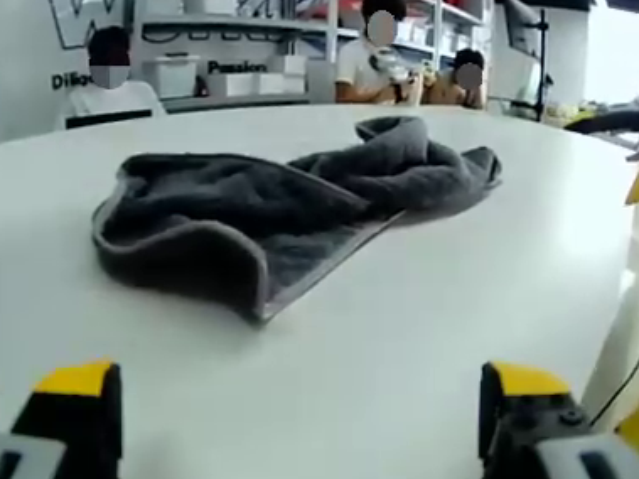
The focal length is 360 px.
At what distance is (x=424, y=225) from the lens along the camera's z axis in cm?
34.7

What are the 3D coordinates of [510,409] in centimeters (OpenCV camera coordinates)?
(5.1, 4.7, 7.7)

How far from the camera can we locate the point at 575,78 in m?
4.39

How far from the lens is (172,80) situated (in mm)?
2258

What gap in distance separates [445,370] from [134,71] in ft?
8.83

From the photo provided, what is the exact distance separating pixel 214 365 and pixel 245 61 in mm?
3691

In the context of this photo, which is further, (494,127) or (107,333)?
(494,127)

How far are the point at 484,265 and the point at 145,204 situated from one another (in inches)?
11.27

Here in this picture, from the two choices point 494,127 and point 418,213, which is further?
point 494,127

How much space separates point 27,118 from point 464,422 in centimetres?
350.0

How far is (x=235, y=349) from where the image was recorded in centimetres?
18.5

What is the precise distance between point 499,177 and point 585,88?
6075 mm

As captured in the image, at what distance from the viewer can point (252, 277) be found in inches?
8.95

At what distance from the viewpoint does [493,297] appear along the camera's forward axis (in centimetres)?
23.5

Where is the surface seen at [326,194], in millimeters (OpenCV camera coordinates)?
(6, -39, 310)

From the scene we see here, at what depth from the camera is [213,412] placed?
0.479 ft

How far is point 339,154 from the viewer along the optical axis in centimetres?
33.3

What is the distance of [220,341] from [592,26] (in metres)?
6.96

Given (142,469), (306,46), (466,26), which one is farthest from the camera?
(466,26)

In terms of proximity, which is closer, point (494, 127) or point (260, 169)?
point (260, 169)

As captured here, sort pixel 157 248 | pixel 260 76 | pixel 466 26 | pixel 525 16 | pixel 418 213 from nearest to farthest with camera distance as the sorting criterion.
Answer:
1. pixel 157 248
2. pixel 418 213
3. pixel 525 16
4. pixel 260 76
5. pixel 466 26

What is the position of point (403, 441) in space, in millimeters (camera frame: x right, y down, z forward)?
(37, 90, 136)

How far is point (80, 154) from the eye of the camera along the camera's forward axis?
575 mm
